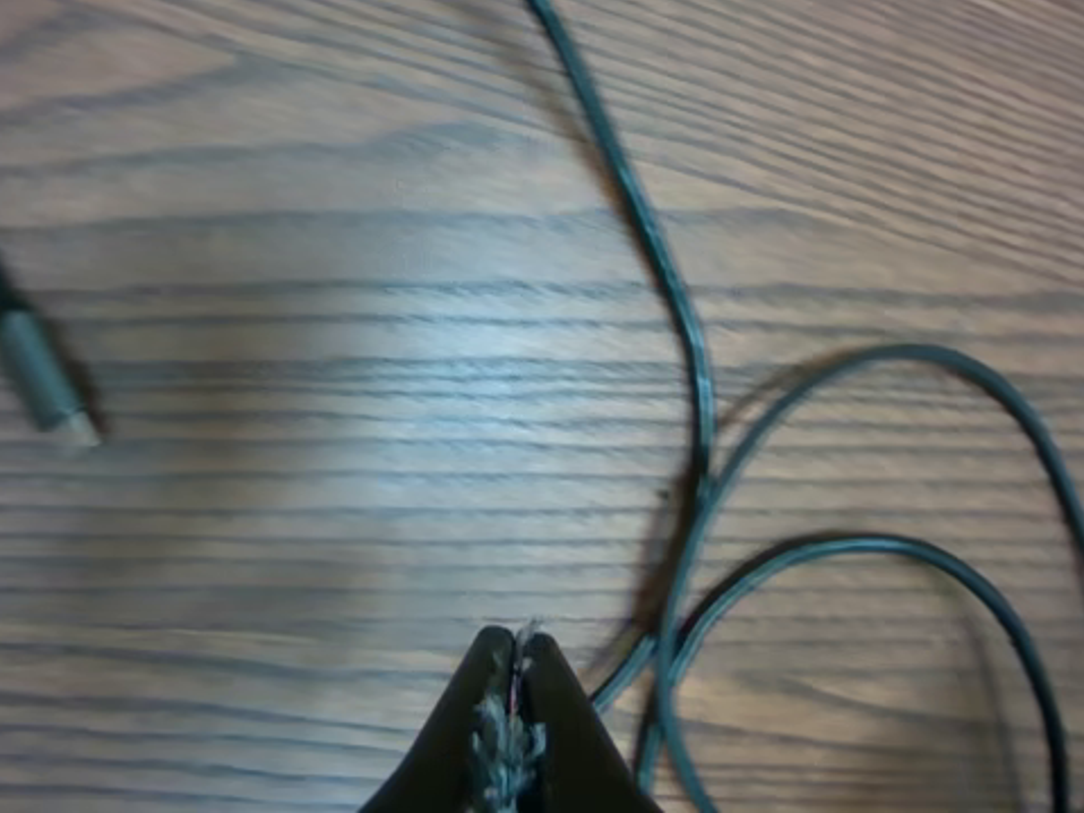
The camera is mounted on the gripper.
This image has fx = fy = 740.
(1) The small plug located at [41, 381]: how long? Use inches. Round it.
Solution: 1 inch.
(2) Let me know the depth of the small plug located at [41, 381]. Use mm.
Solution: 135 millimeters.
